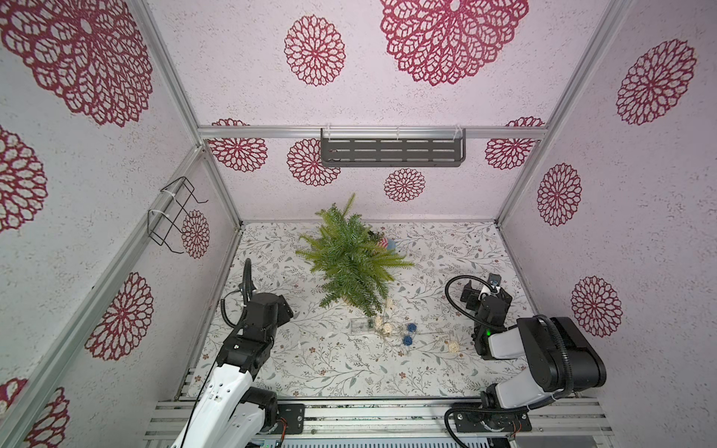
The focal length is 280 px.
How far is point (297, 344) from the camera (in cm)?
89.2
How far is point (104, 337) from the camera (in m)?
0.62
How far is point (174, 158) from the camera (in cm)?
85.3
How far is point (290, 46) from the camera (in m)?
0.77
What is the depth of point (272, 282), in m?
1.04
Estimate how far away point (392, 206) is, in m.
1.24
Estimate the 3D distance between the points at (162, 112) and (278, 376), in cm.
83.7
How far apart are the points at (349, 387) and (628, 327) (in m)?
0.74
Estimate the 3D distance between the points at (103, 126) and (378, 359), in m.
0.91
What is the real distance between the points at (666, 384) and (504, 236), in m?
0.74
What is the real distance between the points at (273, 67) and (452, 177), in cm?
74.4
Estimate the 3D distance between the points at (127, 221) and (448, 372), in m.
0.96
